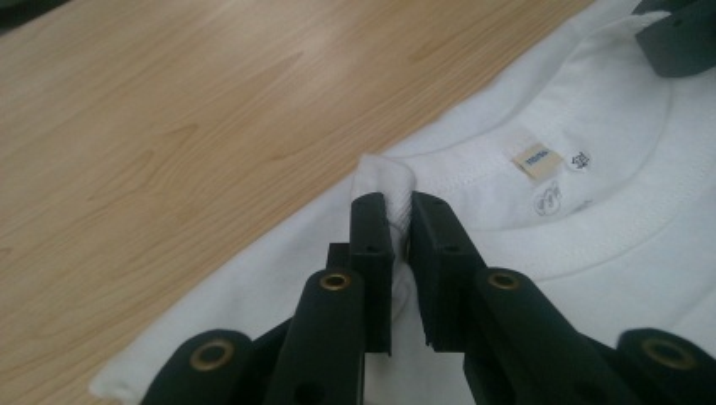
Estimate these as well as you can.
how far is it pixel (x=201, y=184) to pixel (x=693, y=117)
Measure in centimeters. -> My estimate is 19.7 cm.
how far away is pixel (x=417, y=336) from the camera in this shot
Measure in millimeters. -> The camera is 101 mm from pixel (x=417, y=336).
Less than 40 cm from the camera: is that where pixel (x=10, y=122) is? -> Yes
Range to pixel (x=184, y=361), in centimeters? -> The depth is 5.7 cm.
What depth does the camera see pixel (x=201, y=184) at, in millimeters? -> Pixel (x=201, y=184) sits about 171 mm away.
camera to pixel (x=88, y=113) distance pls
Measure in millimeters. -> Close to 206 mm.
